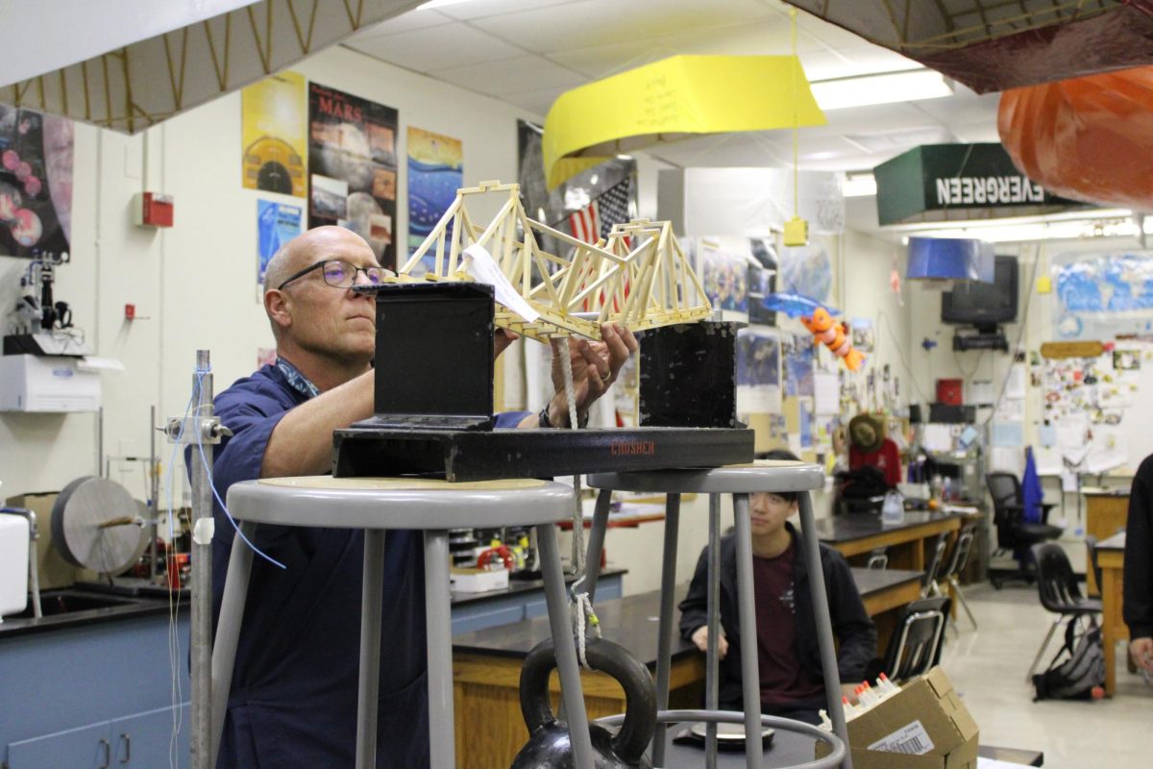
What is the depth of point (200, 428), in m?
1.423
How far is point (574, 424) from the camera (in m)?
1.535
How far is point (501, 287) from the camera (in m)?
1.291
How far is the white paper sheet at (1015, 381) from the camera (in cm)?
1323.4
